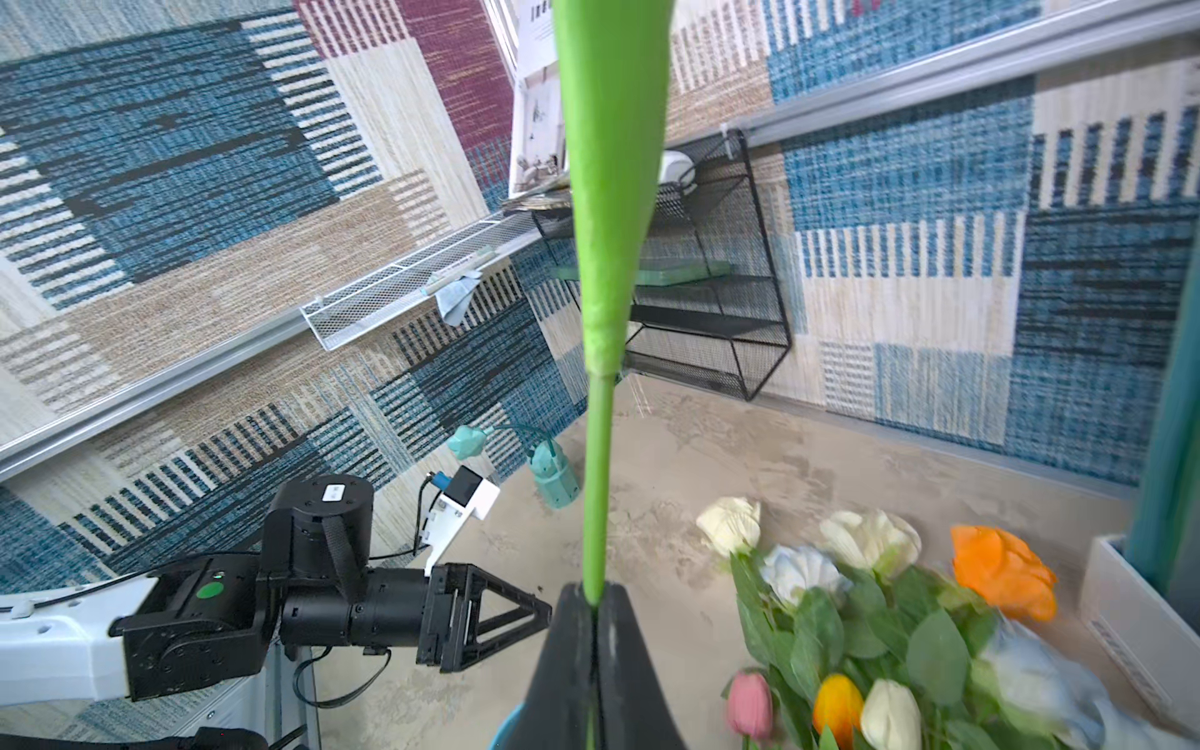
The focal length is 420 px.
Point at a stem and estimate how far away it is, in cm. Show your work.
Position in the image: (602, 384)
Edges: (590, 603), (602, 375)
Size in pixels = √((602 − 590)² + (603 − 375)²) = 228 px
Physical size ≈ 4.4 cm
Depth = focal length × physical size ÷ size in pixels = 420 × 4.4 ÷ 228 = 8.1 cm
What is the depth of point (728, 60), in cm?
49.4
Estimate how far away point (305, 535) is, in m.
0.313
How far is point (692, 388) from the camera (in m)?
0.808
